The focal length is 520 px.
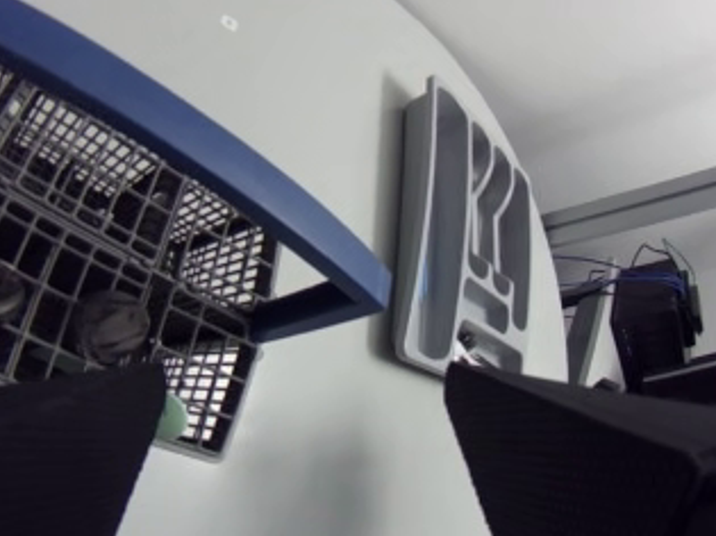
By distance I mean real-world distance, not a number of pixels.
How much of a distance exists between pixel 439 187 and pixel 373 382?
277mm

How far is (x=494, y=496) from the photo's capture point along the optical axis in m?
0.094

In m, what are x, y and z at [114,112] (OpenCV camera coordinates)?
(-0.059, -0.038, 0.112)

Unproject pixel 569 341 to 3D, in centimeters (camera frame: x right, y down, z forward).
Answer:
(57.2, 20.1, 130.0)

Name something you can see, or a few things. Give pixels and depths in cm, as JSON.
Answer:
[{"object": "organizer", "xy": [464, 239], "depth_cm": 59.7}]

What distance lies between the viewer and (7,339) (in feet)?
0.544

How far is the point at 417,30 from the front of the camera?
0.746m

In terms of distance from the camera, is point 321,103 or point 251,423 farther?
point 321,103

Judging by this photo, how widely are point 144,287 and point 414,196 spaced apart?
399 millimetres

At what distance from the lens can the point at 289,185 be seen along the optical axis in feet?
0.505

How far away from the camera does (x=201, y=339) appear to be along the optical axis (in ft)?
0.776

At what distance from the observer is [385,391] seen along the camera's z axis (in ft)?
1.673

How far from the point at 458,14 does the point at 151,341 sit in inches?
29.92

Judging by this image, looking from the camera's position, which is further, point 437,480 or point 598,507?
point 437,480

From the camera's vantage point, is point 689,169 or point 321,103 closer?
point 321,103

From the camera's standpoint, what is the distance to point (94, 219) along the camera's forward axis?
19.9cm

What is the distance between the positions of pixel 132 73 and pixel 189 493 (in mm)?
304

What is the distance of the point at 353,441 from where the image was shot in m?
0.461
